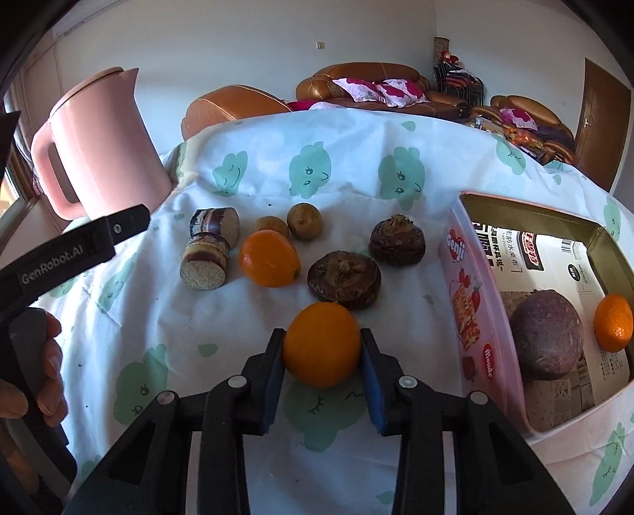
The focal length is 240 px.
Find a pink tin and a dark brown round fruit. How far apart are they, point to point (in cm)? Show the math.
Pink tin: pixel (470, 317), depth ≈ 10.7 cm
Dark brown round fruit: pixel (344, 279), depth ≈ 13.2 cm
Gap in the image plane ≈ 6.7 cm
Depth gap = 13.2 - 10.7 = 2.5 cm
Total distance = √(gap in the image plane² + depth gap²) = √(6.7² + 2.5²) = 7.2 cm
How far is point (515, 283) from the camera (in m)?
0.135
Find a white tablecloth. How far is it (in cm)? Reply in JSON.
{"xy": [349, 166], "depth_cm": 21.0}
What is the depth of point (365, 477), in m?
0.079
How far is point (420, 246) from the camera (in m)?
0.146
